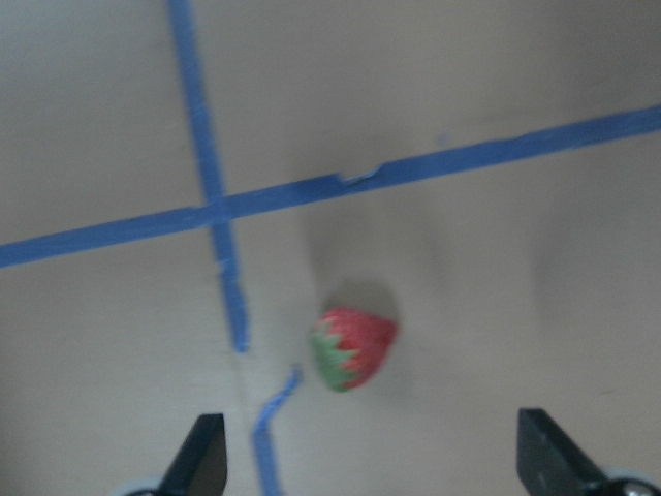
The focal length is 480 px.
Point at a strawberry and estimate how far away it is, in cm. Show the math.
Location: (352, 340)
Endpoints: (336, 389), (360, 311)
Span in pixels = √((360 - 336)² + (389 - 311)²) = 82 px
True span ≈ 3.1 cm
Depth = focal length · true span / span in pixels = 480 · 3.1 / 82 = 18.1 cm
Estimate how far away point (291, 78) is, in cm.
19.6
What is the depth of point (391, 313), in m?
0.206
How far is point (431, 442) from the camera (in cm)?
21.2
